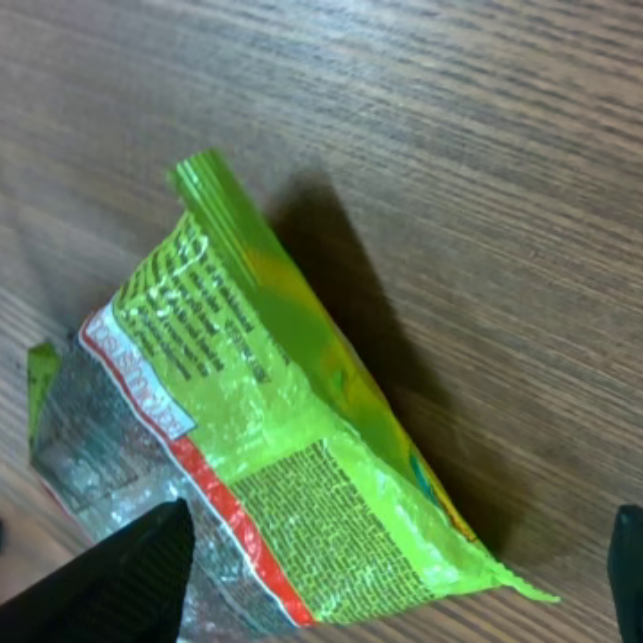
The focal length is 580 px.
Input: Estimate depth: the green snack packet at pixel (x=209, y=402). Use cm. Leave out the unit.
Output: 15.4
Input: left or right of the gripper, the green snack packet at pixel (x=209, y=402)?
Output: left
